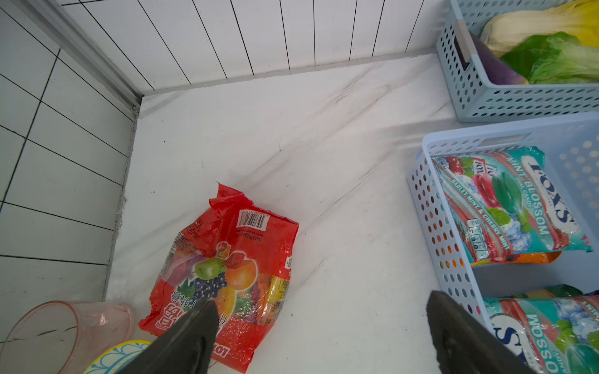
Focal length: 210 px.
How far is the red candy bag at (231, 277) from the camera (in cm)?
24.6
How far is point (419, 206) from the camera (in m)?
0.303
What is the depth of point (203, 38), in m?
0.369
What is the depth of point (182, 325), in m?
0.081
